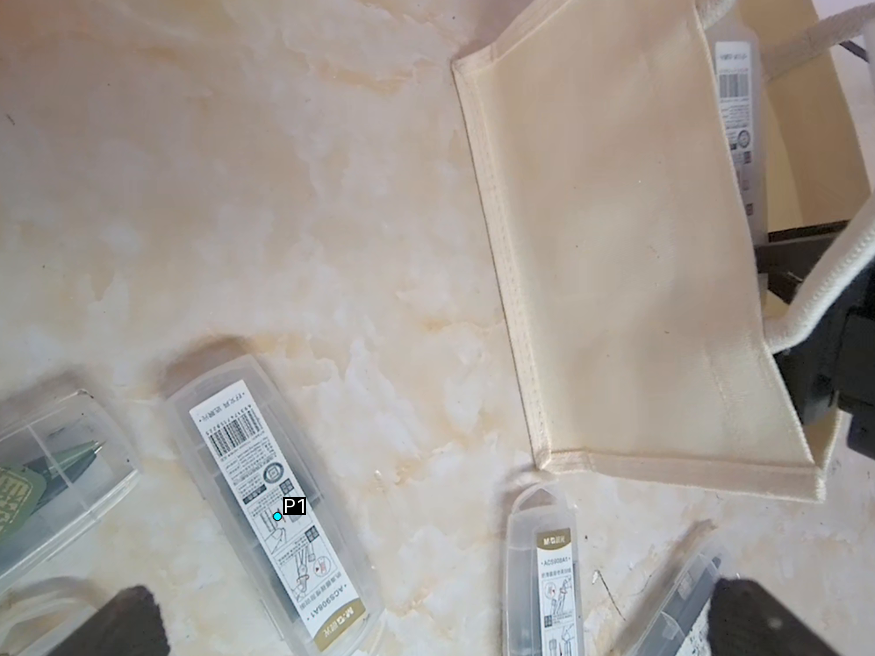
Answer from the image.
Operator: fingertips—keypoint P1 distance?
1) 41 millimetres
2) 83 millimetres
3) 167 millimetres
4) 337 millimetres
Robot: 3) 167 millimetres
